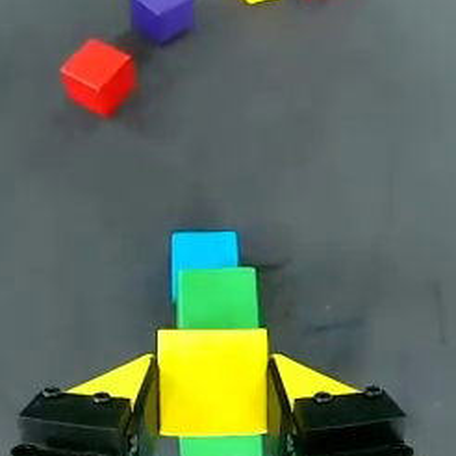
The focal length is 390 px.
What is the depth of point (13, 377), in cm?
17.1
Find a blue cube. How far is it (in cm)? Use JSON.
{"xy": [191, 249], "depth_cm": 17.6}
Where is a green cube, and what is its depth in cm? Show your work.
Position in the image: (217, 297)
Opposite edges: (178, 298), (256, 298)
Apparent span = 256 - 178 = 78 px
Actual span ≈ 2.9 cm
Depth = focal length × actual span / apparent span = 390 × 2.9 / 78 = 14.5 cm
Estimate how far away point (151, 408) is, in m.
0.095
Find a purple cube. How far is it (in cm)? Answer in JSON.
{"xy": [164, 4], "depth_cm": 21.9}
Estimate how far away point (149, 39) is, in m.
0.244
